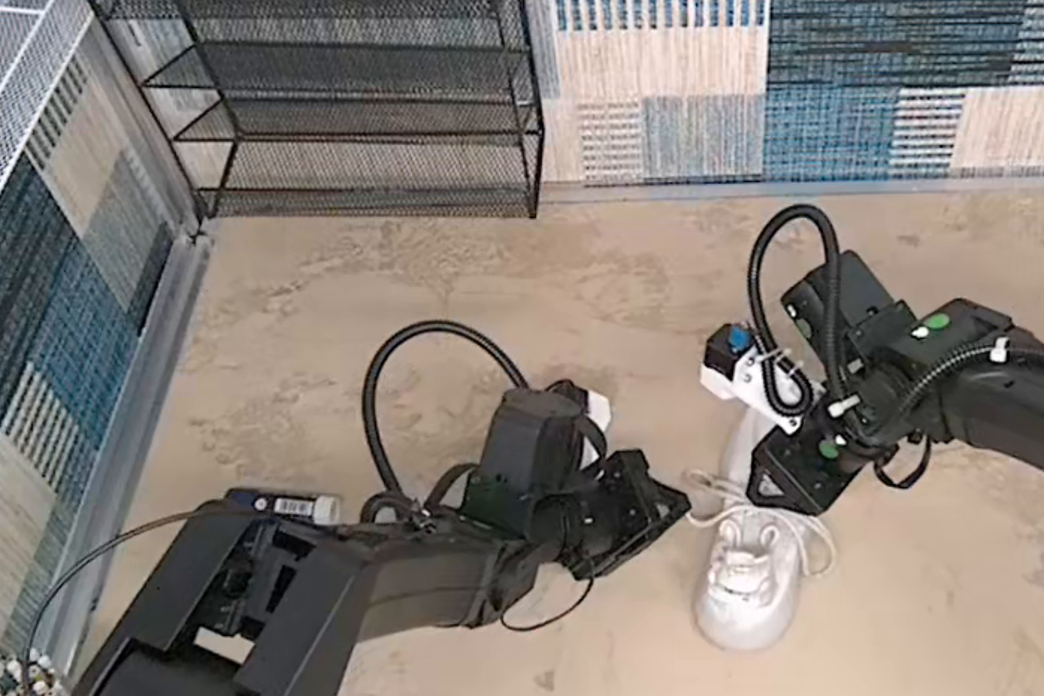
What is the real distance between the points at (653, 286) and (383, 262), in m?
0.283
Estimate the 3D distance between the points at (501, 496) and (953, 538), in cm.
40.5
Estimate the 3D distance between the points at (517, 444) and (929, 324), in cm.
28.3
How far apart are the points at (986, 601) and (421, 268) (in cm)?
63.7
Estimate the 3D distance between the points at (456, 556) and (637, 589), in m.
0.307
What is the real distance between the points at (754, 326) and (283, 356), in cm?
52.2
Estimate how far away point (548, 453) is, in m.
0.781
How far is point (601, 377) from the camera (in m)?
1.080
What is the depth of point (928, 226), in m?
1.201
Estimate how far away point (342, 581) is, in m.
0.508
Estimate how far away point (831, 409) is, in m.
0.714
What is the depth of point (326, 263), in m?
1.173
